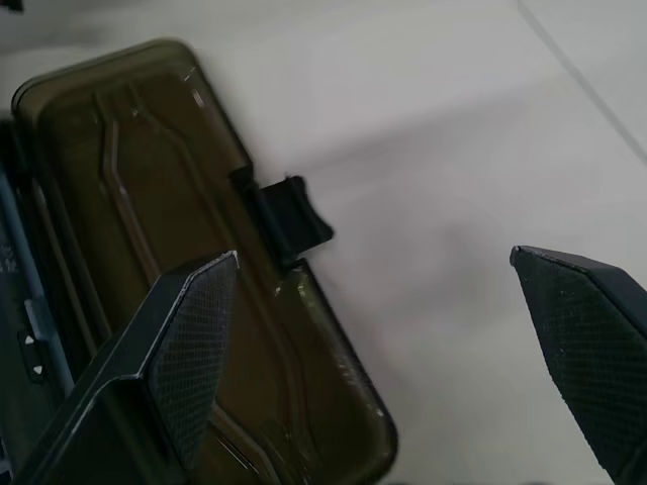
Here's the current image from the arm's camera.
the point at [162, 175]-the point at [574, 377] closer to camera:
The point at [574, 377].
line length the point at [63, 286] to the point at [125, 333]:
10.5 centimeters.
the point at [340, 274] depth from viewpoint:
15.7 centimeters.
